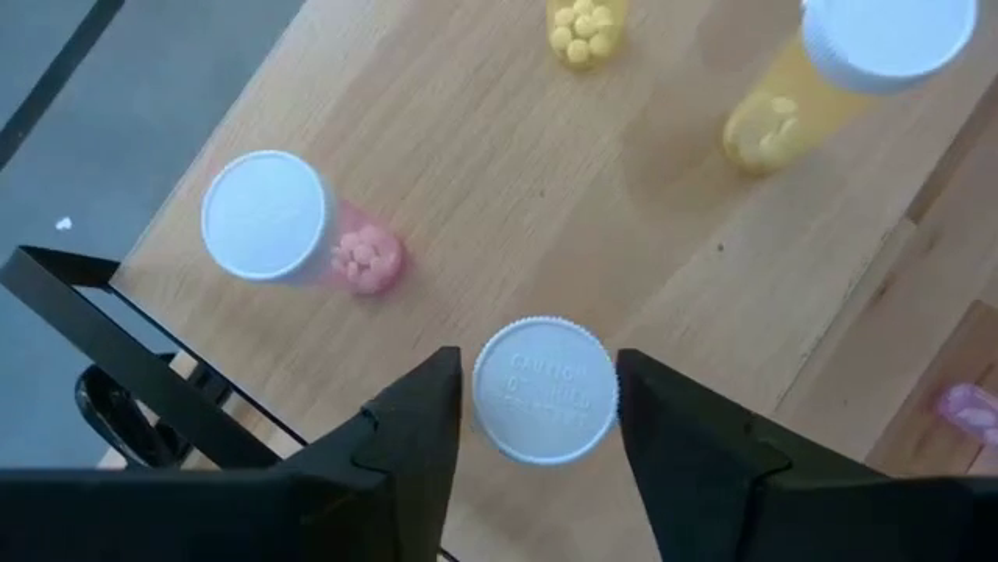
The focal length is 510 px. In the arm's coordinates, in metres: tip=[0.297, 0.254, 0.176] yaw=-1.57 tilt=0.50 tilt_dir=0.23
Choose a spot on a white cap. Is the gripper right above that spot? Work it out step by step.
White cap: pixel (546, 373)
Where the gripper would land: (549, 373)
Gap right in the picture: about 0.000 m
Gap up in the picture: about 0.000 m
Picture right, in the arm's axes = (cos(yaw), sin(yaw)) = (cos(-1.57), sin(-1.57)) = (0.001, -1.000)
Picture up, in the arm's axes = (-sin(yaw), cos(yaw)) = (1.000, 0.001)
Move = gap right * picture right + gap up * picture up = 0.000 * (0.001, -1.000) + 0.000 * (1.000, 0.001) = (0.000, 0.000) m
Goal = tip + move = (0.297, 0.254) + (0.000, 0.000) = (0.297, 0.254) m
Length of the move = sqrt(0.000^2 + 0.000^2) = 0.000 m
Lined up (within 0.02 m)? 0.000 < 0.02, so yes
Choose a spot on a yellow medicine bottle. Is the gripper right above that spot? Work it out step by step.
Yellow medicine bottle: pixel (870, 46)
Where the gripper would land: (549, 373)
Gap right in the picture: about 0.059 m
Gap up in the picture: about 0.058 m
Picture right, in the arm's axes = (cos(yaw), sin(yaw)) = (cos(-1.57), sin(-1.57)) = (0.001, -1.000)
Picture up, in the arm's axes = (-sin(yaw), cos(yaw)) = (1.000, 0.001)
Move = gap right * picture right + gap up * picture up = 0.059 * (0.001, -1.000) + 0.058 * (1.000, 0.001) = (0.058, -0.059) m
Goal = tip + move = (0.297, 0.254) + (0.058, -0.059) = (0.355, 0.195) m
Length of the move = sqrt(0.058^2 + (-0.059)^2) = 0.083 m
Lined up (within 0.02 m)? 0.083 >= 0.02, so no
